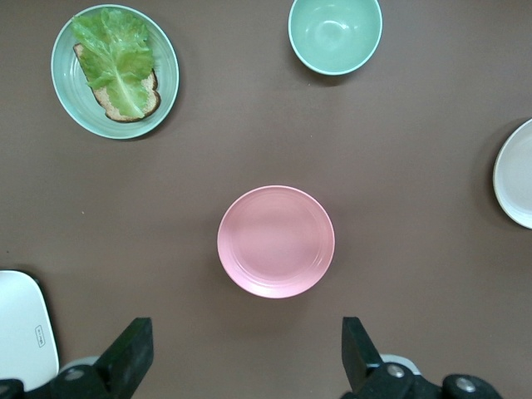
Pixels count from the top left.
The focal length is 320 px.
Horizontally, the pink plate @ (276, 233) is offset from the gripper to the right.
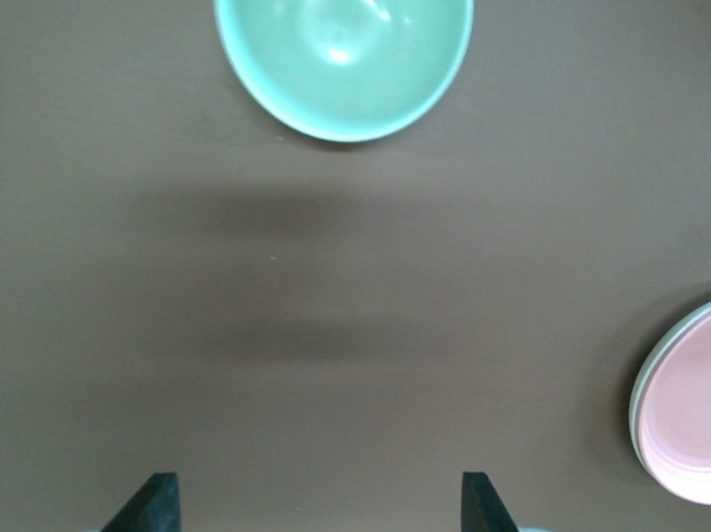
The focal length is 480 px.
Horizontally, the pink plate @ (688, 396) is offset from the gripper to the right.
